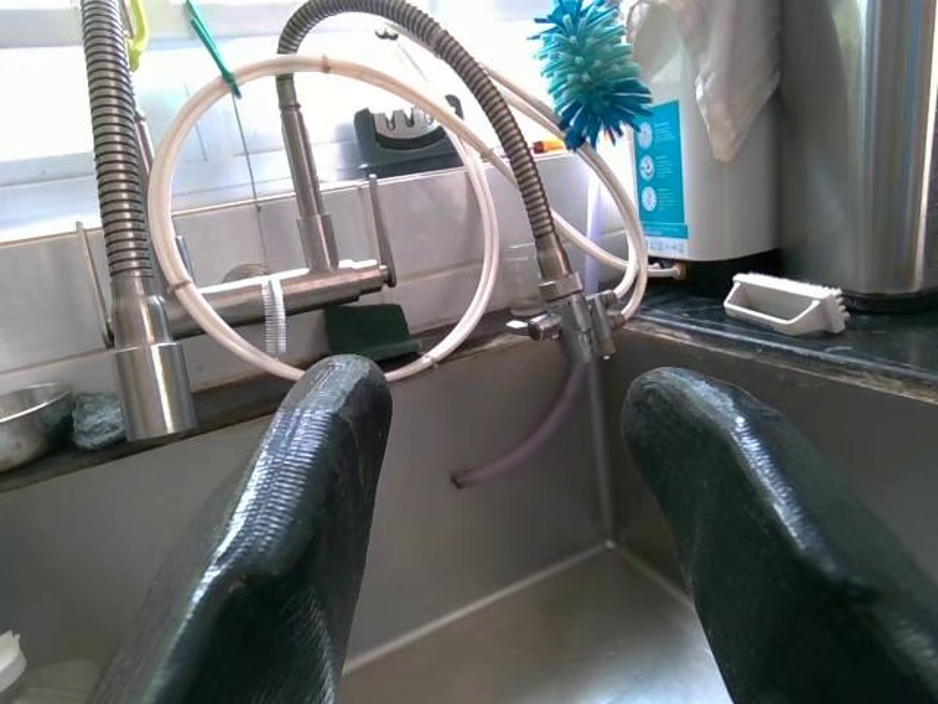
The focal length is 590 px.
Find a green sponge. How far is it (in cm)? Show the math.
Pixel: (370, 330)
Edges: (327, 335), (408, 331)
Apparent size = √((408 - 327)² + (335 - 331)²) = 81 px
Physical size ≈ 6.0 cm
Distance = focal length · physical size / apparent size = 590 · 6.0 / 81 = 43.7 cm
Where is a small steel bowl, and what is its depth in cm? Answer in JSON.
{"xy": [37, 411], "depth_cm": 33.8}
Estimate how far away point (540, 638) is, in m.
0.453
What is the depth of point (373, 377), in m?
0.093
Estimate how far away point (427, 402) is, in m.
0.437
